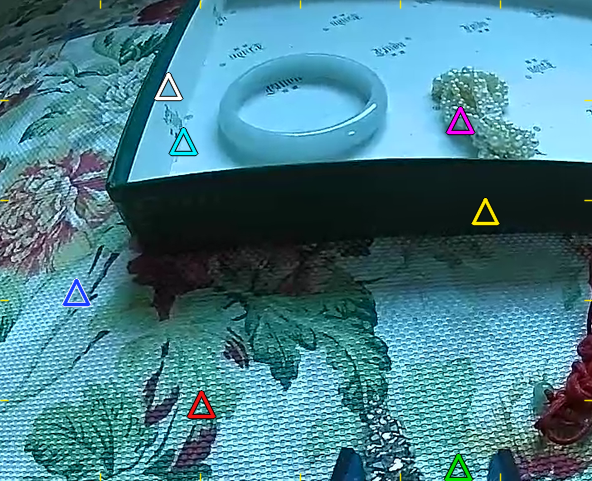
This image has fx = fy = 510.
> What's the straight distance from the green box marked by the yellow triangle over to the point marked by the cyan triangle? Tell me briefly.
Around 0.125 meters.
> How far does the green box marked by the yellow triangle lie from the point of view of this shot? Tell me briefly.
0.155 meters.
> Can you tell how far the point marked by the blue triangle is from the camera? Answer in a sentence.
Its depth is about 0.170 meters.
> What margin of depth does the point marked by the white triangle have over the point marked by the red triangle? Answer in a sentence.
It's 0.066 meters farther away.
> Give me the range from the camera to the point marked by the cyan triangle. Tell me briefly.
About 0.210 meters from the camera.
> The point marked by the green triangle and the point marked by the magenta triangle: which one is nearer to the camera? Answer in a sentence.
I'd say the point marked by the green triangle.
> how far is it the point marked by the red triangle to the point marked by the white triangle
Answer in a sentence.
They're about 0.130 meters apart.
